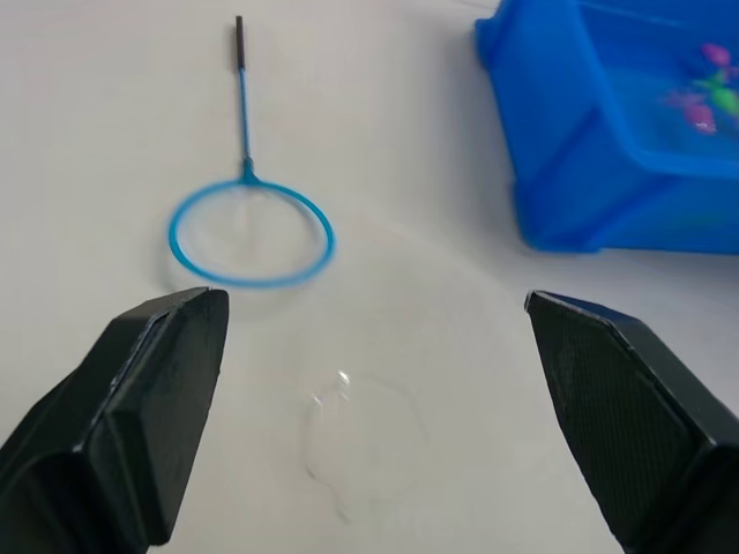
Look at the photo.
**Question:** Let me know the depth of pixel [222, 317]. Answer in millimetres. Digits only.
**Answer:** 99

**Question:** how far away is pixel [505, 90] from the camera in this shot
Answer in millimetres. Digits only.
**Answer:** 286

**Question:** From the camera, how far is pixel [344, 500]? Answer in millimetres. Digits only.
**Answer:** 173

**Question:** Please report the distance between the lens and pixel [310, 225]. Answer in millimetres. Digits only.
**Answer:** 226

